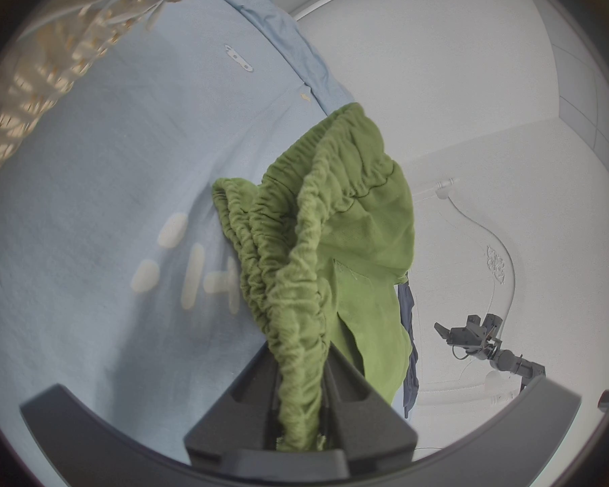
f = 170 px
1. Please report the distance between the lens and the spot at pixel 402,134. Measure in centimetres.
About 131.9 cm.
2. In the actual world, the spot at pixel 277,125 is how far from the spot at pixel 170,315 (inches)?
7.5 in
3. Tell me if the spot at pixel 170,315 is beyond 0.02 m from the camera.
Yes.
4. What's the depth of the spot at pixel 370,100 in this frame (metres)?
Somewhere near 1.122 m.
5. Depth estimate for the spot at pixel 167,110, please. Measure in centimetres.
About 6.5 cm from the camera.
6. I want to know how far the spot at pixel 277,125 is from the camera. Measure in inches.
Estimated at 6.5 in.
